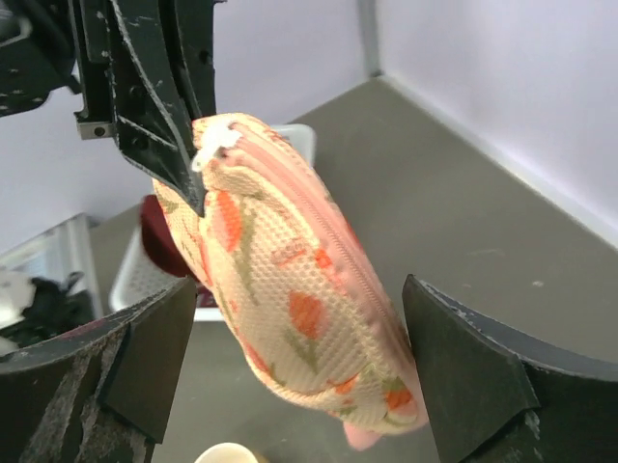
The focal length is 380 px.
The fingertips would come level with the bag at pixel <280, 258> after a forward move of 0.9 centimetres.
